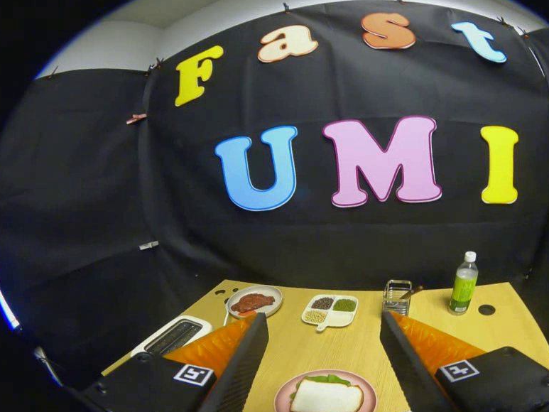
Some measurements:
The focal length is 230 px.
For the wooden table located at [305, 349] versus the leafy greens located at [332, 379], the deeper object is the wooden table.
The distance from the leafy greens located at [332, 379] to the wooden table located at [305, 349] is 15.7 centimetres.
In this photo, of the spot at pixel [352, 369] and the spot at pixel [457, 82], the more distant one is the spot at pixel [457, 82].
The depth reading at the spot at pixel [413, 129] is 56.2 centimetres.
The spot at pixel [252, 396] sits 33.8 centimetres from the camera.
